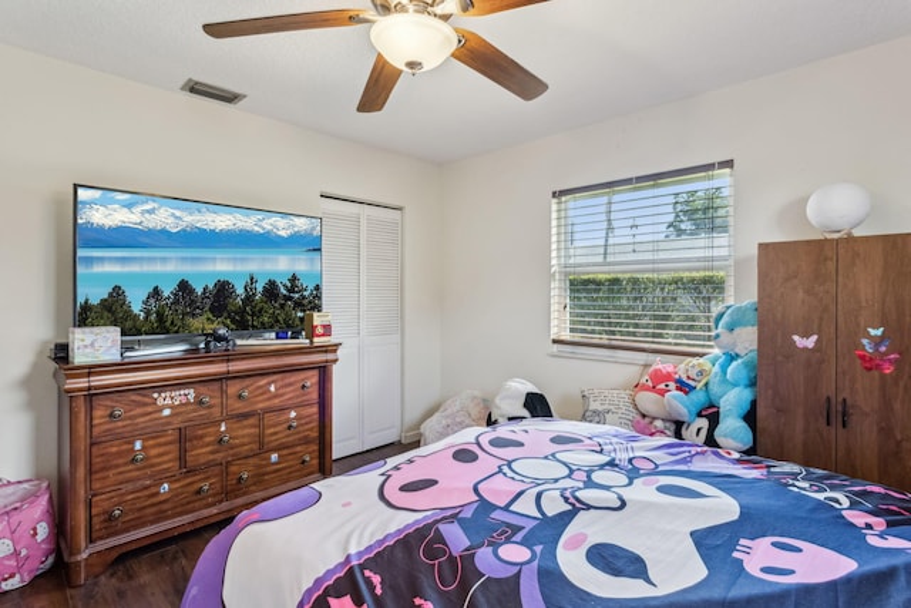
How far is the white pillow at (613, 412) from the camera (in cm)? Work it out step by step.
Endpoints: (581, 414), (639, 414)
Physical size ≈ 35.7 cm
Size in the image = 639 - 581 = 58 px
Focal length ≈ 470 px
Distance from the camera = focal length × physical size / size in the image = 470 × 35.7 / 58 = 289.3 cm
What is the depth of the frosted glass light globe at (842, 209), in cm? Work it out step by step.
Endpoints: (805, 209), (871, 209)
Physical size ≈ 30.1 cm
Size in the image = 871 - 805 = 66 px
Distance from the camera = focal length × physical size / size in the image = 470 × 30.1 / 66 = 214.3 cm
